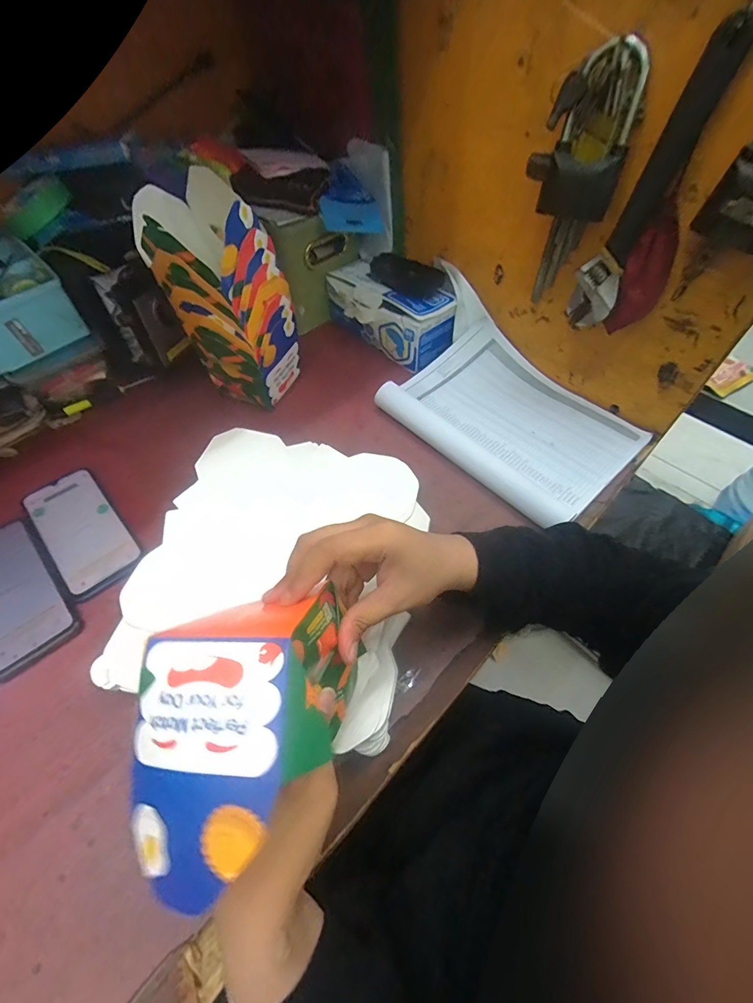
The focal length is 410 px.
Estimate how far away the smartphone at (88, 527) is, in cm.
45.9
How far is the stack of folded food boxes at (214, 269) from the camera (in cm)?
50.9
